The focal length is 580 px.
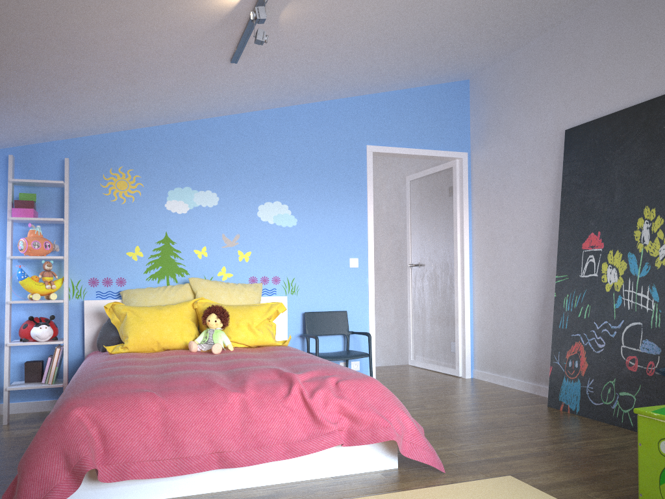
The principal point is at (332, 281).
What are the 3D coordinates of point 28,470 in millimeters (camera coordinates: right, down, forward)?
(-1184, 736, 2243)

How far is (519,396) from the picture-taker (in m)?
4.54

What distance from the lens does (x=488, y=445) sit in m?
3.18

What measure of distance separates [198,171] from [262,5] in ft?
6.75

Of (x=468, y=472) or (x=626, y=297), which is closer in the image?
(x=468, y=472)

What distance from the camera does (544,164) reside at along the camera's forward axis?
177 inches

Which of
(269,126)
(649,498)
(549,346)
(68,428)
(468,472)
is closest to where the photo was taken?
(649,498)

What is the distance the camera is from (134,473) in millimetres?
2309

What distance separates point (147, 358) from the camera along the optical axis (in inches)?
141

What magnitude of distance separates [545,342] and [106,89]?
3581 millimetres

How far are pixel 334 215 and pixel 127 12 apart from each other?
106 inches

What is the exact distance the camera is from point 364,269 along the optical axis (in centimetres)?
508

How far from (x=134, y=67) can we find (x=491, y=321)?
11.7 ft

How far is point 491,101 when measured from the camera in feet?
16.8

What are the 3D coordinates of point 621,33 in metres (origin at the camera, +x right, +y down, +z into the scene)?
(1.90, -1.62, 3.77)

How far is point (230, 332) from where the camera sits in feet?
12.9

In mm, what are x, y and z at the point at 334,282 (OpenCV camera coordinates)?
(20, 16, 4980)

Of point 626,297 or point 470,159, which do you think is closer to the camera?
point 626,297

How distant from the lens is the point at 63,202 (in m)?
4.27

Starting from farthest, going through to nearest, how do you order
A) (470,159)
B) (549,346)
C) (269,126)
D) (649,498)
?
(470,159) → (269,126) → (549,346) → (649,498)

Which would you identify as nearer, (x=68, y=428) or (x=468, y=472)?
(x=68, y=428)

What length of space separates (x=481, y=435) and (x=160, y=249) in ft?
9.00

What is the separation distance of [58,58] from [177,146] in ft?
5.65
